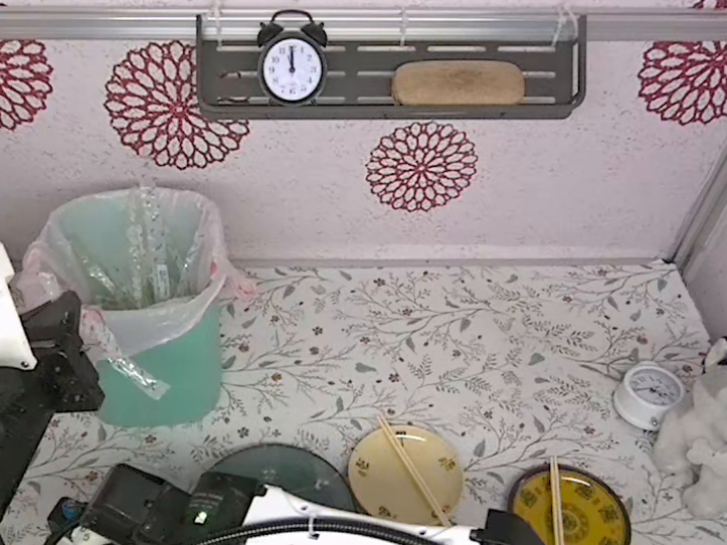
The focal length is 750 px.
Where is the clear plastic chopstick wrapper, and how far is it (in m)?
(152, 385), 0.667 m
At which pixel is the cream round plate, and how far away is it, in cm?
(381, 484), 97.1 cm
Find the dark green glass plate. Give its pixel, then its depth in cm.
(295, 471), 98.7 cm
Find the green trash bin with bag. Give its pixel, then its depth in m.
(150, 276), 0.931 m
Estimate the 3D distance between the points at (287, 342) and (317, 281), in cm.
13.7
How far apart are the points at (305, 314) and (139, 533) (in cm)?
61.0
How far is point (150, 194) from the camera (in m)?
0.953
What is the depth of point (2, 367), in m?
0.534
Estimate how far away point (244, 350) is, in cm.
113.3
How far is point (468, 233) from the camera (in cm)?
124.9
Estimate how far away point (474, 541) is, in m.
0.529
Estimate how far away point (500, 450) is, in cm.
102.0
